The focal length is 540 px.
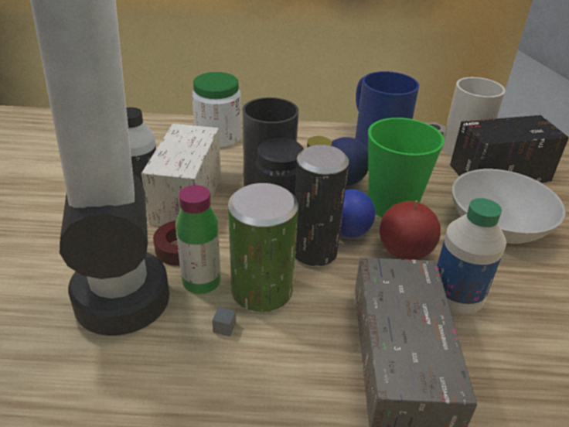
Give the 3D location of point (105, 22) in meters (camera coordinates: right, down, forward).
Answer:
(-0.125, -0.133, 0.376)

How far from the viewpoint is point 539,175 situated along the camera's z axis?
0.760 m

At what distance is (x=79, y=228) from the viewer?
44.9 centimetres

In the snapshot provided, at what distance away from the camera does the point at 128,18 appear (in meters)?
1.134

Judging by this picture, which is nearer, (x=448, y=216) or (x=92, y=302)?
(x=92, y=302)

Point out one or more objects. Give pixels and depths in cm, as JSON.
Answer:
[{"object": "bowl", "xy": [515, 201], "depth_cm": 70.8}, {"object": "can", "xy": [262, 246], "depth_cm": 49.8}, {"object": "box", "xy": [180, 169], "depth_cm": 62.6}]

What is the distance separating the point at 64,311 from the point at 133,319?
8.6 cm

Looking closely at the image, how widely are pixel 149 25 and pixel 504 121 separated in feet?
2.482

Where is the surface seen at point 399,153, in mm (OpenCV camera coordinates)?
(131, -68, 617)

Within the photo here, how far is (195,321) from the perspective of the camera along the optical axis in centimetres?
54.6

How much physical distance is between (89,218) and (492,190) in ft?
1.694

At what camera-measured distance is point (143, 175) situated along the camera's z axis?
2.032ft

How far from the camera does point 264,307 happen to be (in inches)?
21.59

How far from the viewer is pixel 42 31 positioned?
37.1cm

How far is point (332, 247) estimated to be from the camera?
602 mm

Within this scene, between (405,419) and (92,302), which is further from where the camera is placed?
(92,302)

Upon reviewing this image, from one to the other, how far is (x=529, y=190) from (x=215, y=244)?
42.1 centimetres
